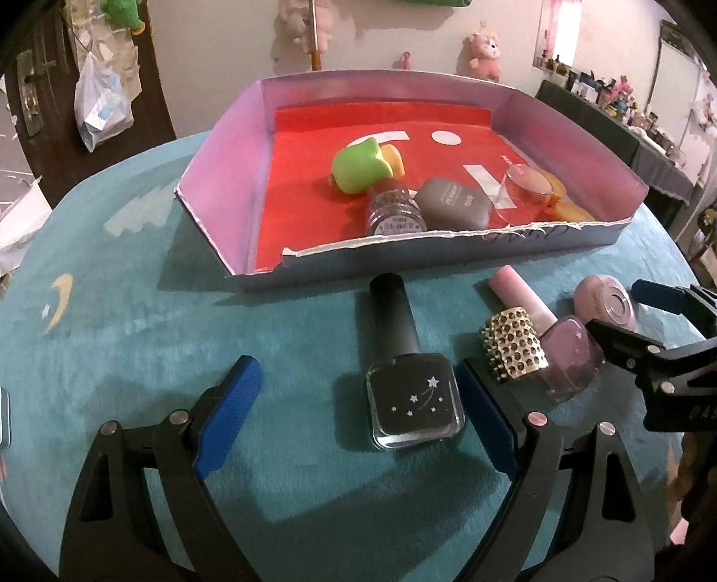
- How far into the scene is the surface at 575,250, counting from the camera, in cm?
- 16.2 centimetres
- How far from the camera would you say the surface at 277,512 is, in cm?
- 7.8 centimetres
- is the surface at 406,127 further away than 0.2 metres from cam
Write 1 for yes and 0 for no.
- 1
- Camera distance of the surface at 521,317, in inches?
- 4.1 inches
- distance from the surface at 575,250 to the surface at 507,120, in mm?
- 225 millimetres
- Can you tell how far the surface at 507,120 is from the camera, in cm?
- 27.7 centimetres
